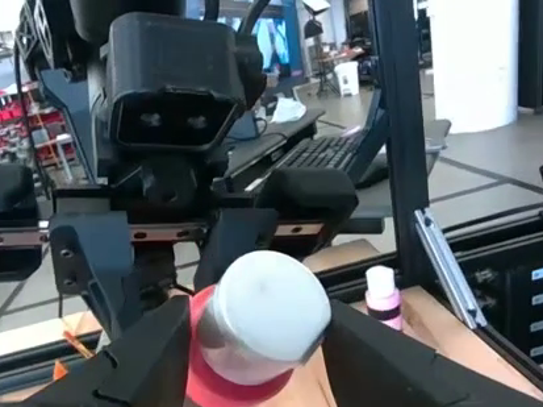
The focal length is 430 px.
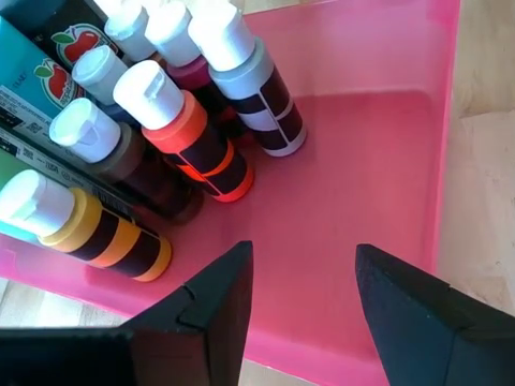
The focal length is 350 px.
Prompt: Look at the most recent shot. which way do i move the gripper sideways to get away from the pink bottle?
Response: right

